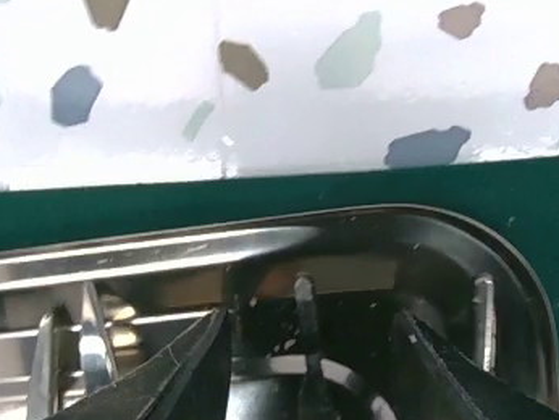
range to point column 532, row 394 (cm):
14
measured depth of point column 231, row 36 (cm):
15
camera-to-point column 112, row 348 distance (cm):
16
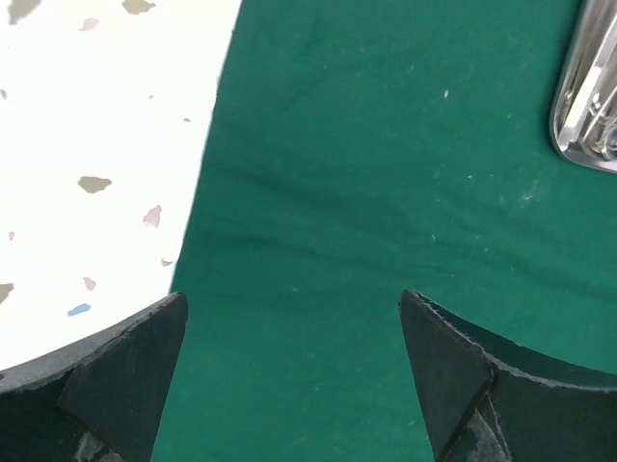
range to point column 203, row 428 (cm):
28
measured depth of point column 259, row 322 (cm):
27
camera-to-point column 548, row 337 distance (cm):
32
